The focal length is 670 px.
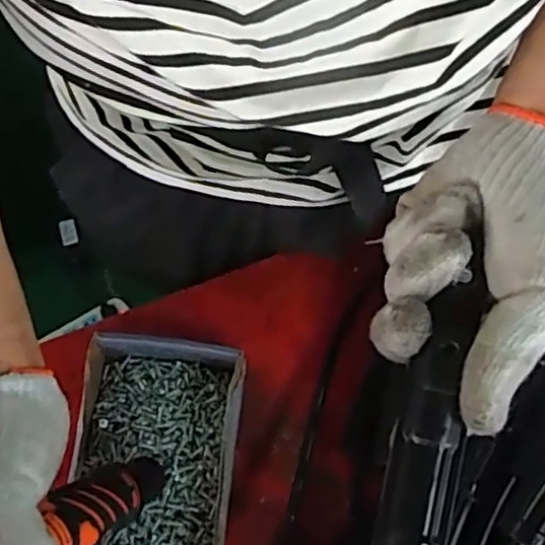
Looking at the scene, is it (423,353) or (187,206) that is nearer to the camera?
(423,353)

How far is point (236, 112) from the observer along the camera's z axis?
302 mm

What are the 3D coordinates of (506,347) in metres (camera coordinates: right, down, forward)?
(0.098, 0.032, 0.289)

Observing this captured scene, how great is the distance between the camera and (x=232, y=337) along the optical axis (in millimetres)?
575

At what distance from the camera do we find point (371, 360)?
532mm

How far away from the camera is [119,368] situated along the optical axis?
1.819 ft

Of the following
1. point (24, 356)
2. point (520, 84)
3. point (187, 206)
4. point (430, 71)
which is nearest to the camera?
point (430, 71)

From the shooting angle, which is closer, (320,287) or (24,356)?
(24,356)

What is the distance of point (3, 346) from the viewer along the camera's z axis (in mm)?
349

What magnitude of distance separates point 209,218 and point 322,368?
16.1cm

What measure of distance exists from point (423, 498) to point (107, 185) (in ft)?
1.030

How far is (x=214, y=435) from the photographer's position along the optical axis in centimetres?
53.2

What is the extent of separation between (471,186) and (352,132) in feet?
0.192

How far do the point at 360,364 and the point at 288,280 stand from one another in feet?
0.337

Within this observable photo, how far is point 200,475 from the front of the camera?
0.519 metres

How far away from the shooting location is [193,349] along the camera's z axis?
545mm

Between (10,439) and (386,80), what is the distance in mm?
240

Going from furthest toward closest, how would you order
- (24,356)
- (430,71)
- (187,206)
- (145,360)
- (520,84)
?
(145,360) > (187,206) > (24,356) > (520,84) > (430,71)

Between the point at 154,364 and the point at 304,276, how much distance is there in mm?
151

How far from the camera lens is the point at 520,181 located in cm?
29.7

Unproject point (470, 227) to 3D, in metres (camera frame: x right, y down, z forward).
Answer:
(0.089, -0.020, 0.309)

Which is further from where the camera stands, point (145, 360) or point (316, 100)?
point (145, 360)

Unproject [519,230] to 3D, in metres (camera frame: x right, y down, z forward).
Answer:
(0.104, -0.018, 0.291)
